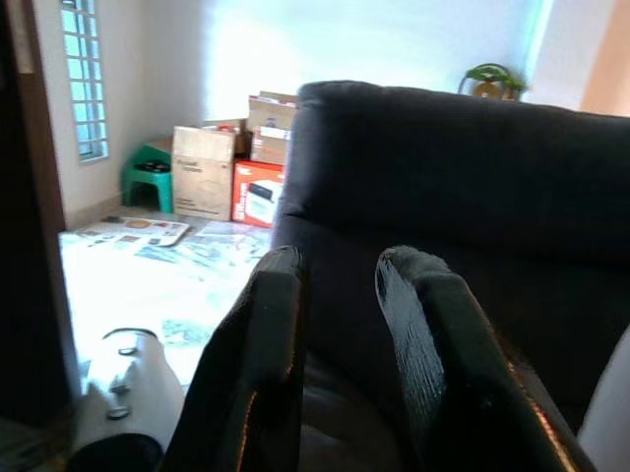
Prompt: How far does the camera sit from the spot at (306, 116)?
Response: Approximately 59.5 centimeters.

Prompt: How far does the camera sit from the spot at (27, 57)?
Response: Approximately 70.1 centimeters.

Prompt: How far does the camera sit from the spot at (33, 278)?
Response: Approximately 84.4 centimeters.

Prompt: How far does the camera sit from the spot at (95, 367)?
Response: Approximately 93.4 centimeters.

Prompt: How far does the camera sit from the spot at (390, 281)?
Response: Approximately 9.3 centimeters.

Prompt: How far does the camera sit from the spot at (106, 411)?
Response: Approximately 79.7 centimeters.

